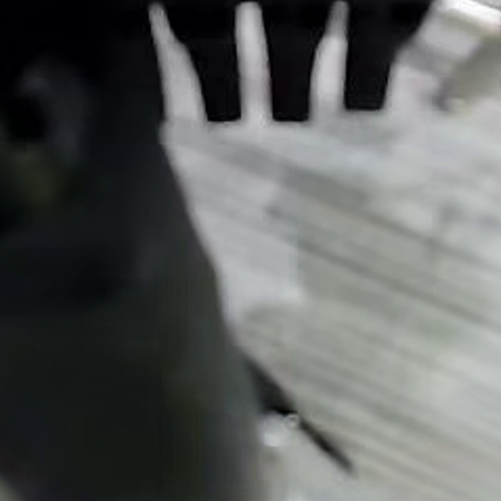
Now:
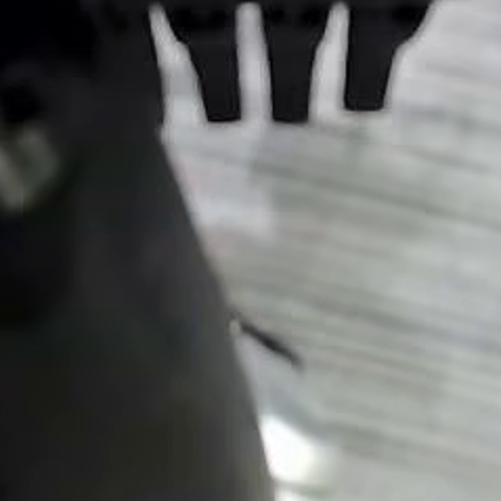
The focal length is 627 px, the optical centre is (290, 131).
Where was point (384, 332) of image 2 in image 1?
[443, 451]
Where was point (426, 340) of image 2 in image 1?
[486, 468]
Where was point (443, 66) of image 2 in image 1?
out of view
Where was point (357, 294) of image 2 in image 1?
[420, 406]
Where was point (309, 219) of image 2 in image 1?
[380, 319]
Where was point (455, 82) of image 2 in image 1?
out of view
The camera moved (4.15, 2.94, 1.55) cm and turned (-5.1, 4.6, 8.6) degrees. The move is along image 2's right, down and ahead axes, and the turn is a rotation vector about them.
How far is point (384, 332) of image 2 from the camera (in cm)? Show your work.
In image 1: (443, 451)
Lens distortion: small
Corrected for the turn = (443, 451) rotated by (5.1, -4.6, -8.6) degrees = (425, 358)
Parallax in x = 425 - 384 = 41 px
Pixels from centre = 425 - 290 = 135 px
Depth = (focal length * move right - pixels from centre * move ahead) / parallax = (627 * 4.15 - 135 * 1.55) / 41 = (2602.05 - 209.25) / 41 = 2392.8 / 41 = 58.4 cm
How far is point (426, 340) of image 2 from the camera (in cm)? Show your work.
In image 1: (486, 468)
Lens distortion: small
Corrected for the turn = (486, 468) rotated by (5.1, -4.6, -8.6) degrees = (466, 366)
Parallax in x = 466 - 426 = 40 px
Pixels from centre = 466 - 290 = 176 px
Depth = (focal length * move right - pixels from centre * move ahead) / parallax = (627 * 4.15 - 176 * 1.55) / 40 = (2602.05 - 272.8) / 40 = 2329.25 / 40 = 58.2 cm
